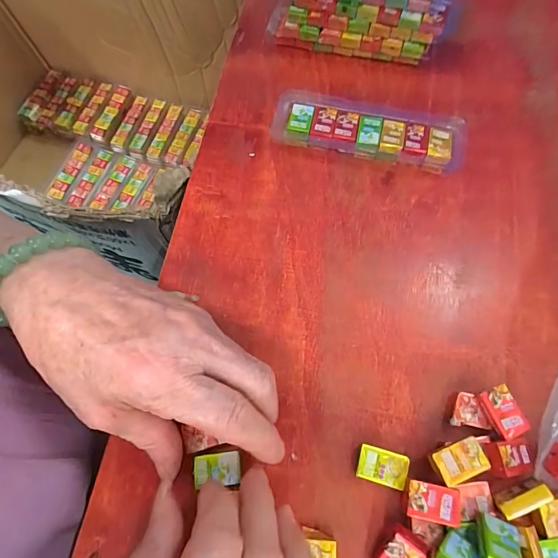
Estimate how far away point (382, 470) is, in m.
0.196
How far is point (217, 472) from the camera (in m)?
0.196
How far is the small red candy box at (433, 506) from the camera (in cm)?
18.6
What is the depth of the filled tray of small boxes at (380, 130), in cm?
27.4
